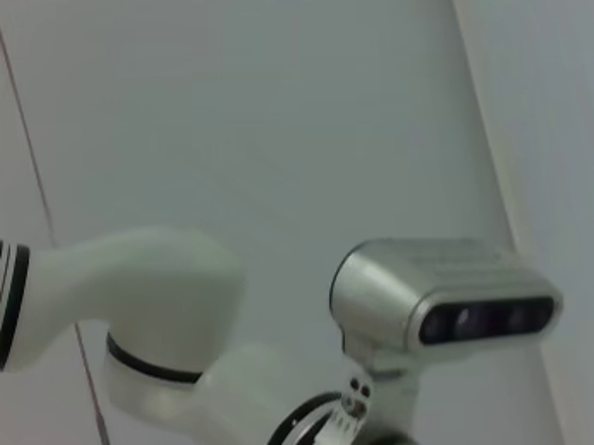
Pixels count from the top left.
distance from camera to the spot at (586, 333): 36.9 in
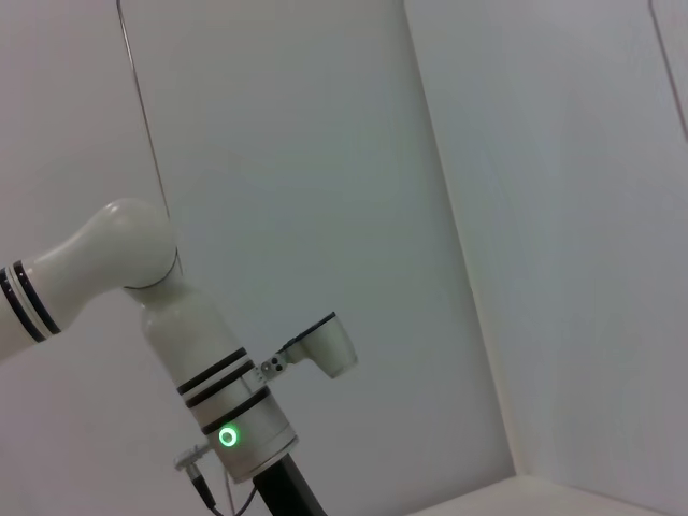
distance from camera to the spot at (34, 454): 30.0 in
